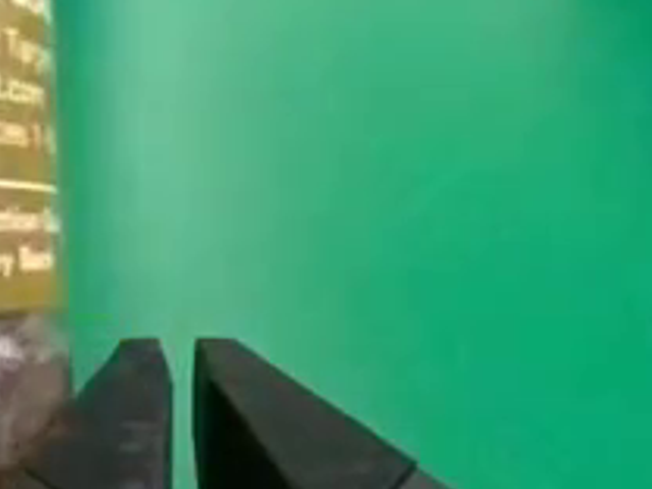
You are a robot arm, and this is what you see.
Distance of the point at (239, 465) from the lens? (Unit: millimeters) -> 88 mm, roughly.
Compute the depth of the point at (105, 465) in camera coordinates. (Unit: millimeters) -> Maybe 75 mm.
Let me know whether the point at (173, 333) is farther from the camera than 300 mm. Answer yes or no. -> No
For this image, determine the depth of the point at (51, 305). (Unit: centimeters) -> Looks like 9.7 cm.
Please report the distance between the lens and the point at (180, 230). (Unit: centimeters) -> Close to 20.9 cm.
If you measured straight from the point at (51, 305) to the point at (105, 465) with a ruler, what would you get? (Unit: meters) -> I get 0.026 m.
